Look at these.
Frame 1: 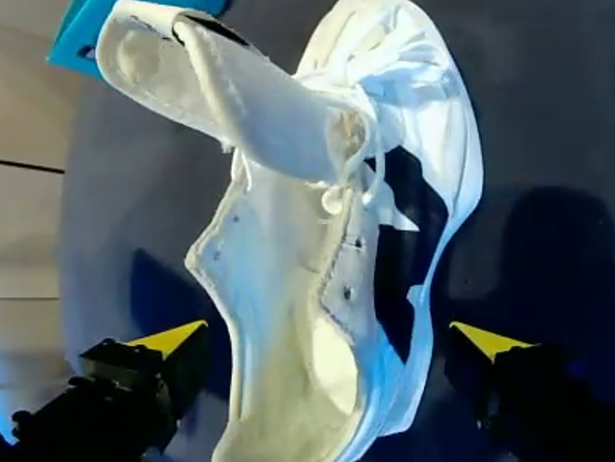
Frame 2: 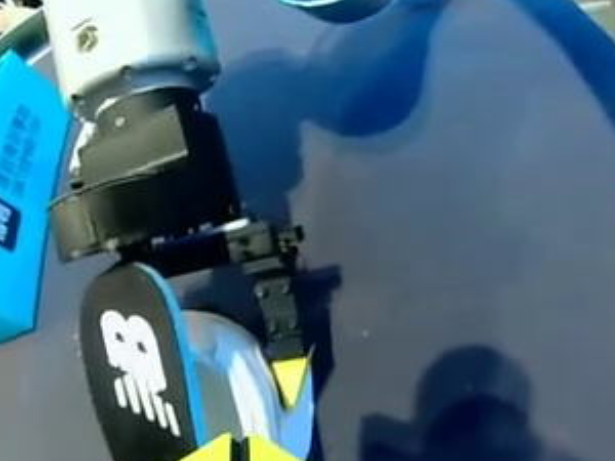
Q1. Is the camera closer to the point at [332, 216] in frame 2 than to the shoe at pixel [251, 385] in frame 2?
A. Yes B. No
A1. B

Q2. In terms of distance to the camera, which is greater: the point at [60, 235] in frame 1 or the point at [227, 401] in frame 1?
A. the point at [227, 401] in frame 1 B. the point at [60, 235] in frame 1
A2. B

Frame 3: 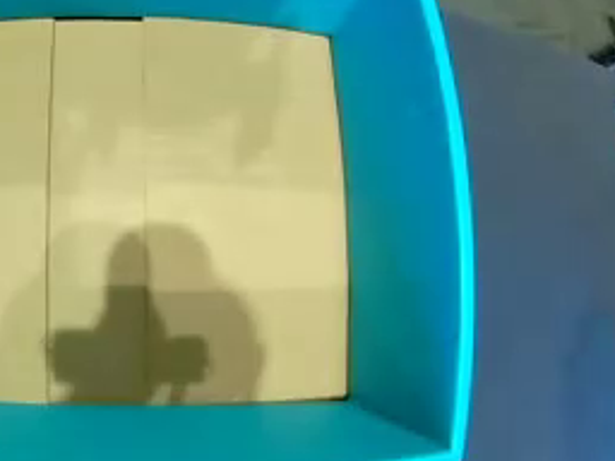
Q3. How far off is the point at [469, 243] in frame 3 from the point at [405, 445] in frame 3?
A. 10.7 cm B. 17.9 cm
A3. A

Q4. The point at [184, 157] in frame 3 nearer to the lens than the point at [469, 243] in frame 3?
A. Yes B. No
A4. B

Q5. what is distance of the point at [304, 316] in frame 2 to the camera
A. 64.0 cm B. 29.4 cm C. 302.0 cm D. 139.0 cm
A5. B

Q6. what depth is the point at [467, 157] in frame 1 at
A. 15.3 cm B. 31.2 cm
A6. A

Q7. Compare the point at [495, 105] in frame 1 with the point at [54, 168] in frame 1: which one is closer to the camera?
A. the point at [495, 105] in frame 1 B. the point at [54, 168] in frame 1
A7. A

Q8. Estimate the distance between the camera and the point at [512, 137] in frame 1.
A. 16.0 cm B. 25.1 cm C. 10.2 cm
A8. A

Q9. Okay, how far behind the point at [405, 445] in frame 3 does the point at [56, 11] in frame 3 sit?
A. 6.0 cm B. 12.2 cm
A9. A

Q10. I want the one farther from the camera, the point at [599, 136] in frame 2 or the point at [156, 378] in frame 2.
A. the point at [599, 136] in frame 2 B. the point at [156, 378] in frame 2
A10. A

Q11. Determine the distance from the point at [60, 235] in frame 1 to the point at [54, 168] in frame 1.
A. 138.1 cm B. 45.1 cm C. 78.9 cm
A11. C

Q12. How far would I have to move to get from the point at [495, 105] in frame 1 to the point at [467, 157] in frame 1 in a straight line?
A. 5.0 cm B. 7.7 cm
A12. A

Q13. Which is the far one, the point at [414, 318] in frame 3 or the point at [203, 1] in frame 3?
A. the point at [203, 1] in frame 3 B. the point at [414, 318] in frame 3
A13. A

